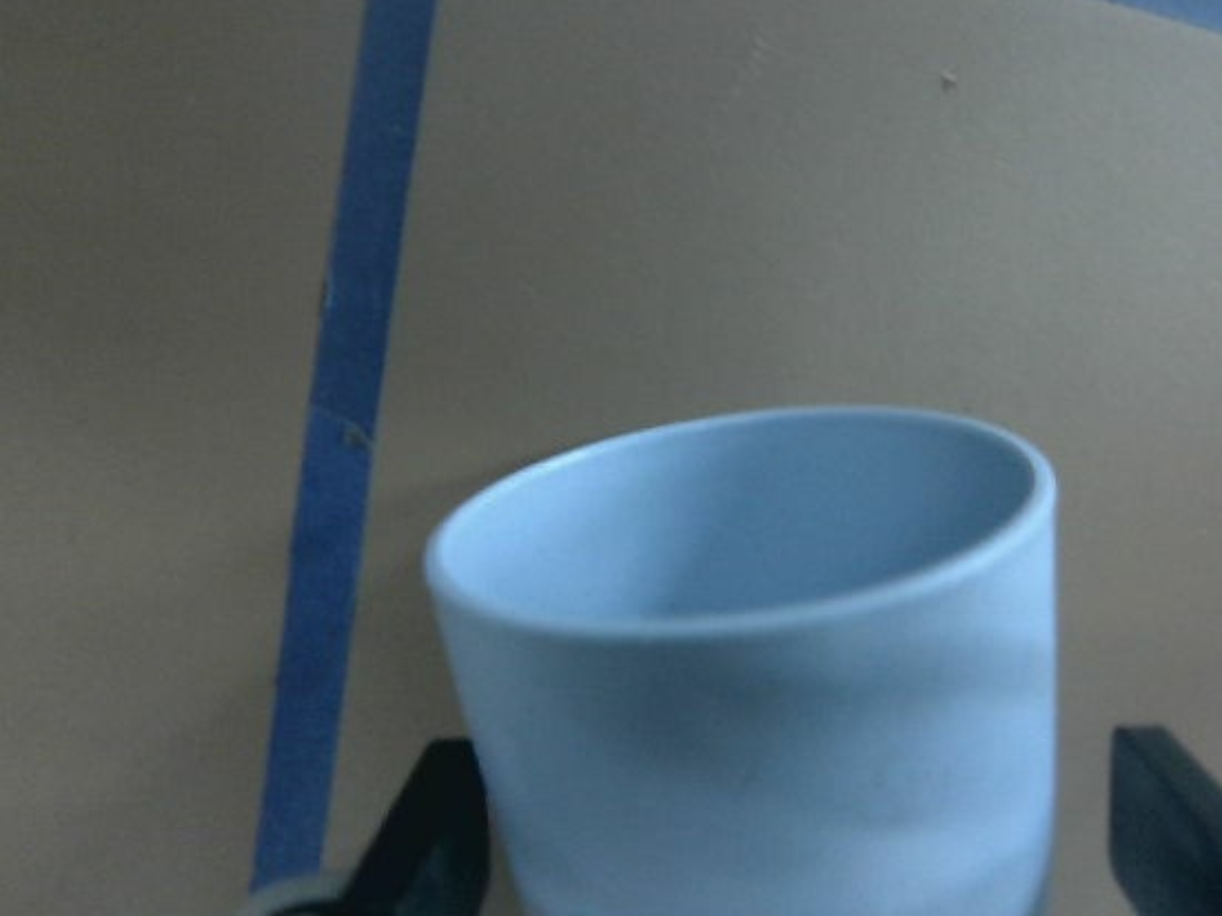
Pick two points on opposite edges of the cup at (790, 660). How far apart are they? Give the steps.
Actual span ≈ 9.3 cm
Edges: (449, 660), (1054, 660)
Span in pixels = 1054 − 449 = 605 px
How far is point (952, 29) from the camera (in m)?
0.181
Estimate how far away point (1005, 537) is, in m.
0.155
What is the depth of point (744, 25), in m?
0.169
